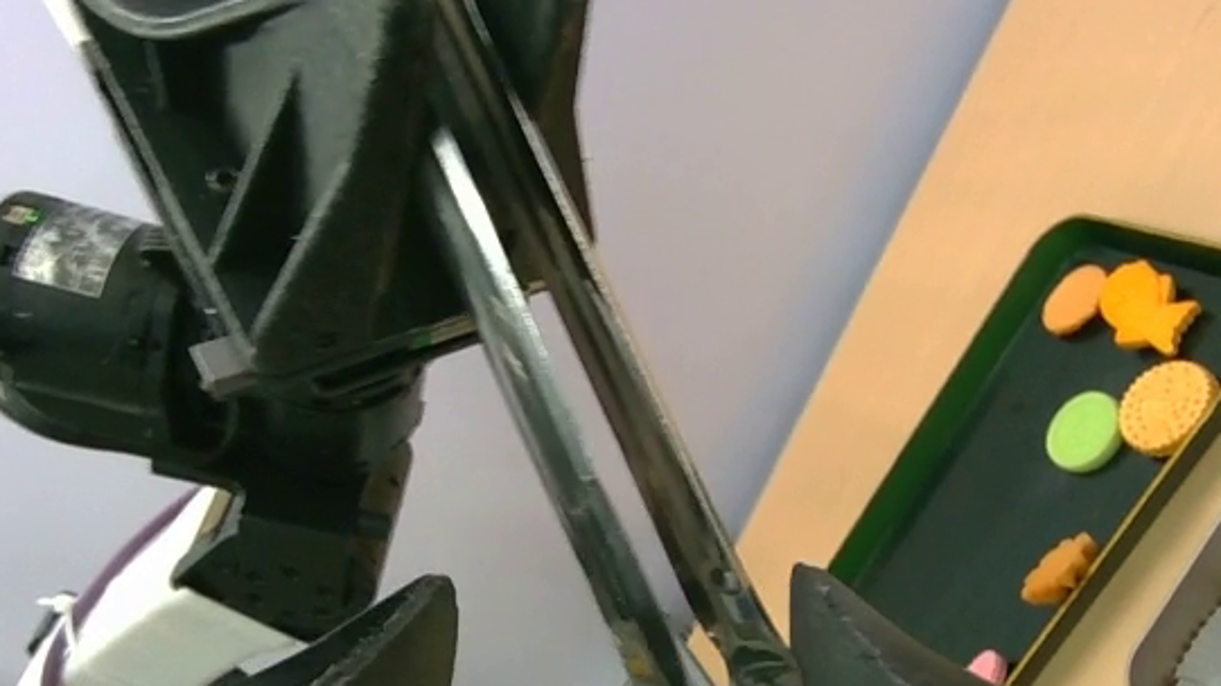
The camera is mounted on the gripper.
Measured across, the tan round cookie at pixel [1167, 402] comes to 0.047m.
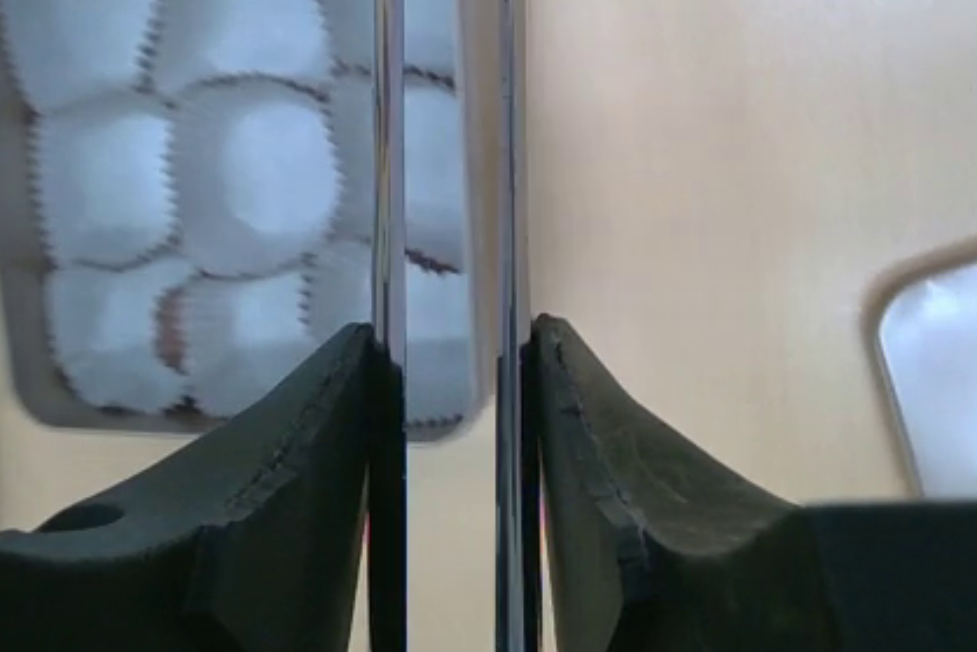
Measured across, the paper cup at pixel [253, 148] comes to 0.063m.
